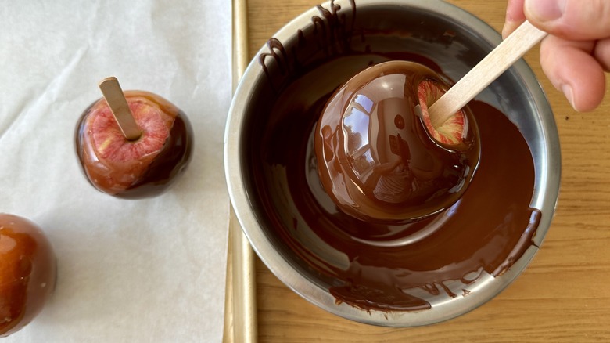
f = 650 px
Input: depth of the apple on wooden stick near x=132, y=142
Answer in centimetres.
Output: 37.7
Input: So how far is the stick in apple near x=120, y=108 from the caramel apple near x=393, y=146? Answer in centimetres.
Output: 15.0
Input: For a two-finger grasp, how wide is the stick in apple near x=120, y=108? Answer in centimetres.
Output: 0.9
Input: Give your best guess for how wide the caramel apple near x=393, y=146 is. Answer in centimetres.
Output: 8.0
Input: What depth would a depth sensor at the camera report for the popsicle stick near x=485, y=73? Answer in centimetres.
Output: 30.5
